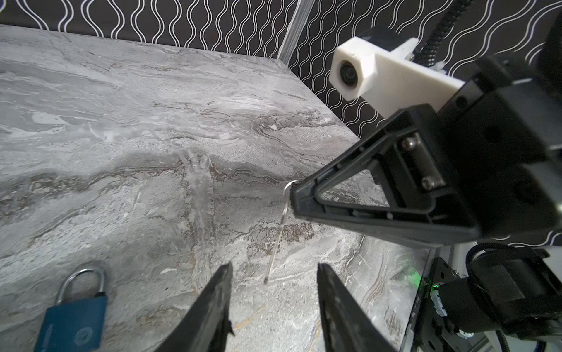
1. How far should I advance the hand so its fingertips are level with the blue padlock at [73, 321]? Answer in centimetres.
2.7 cm.
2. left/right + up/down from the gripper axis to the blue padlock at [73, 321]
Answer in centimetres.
Left by 15.8 cm, down by 8.5 cm.
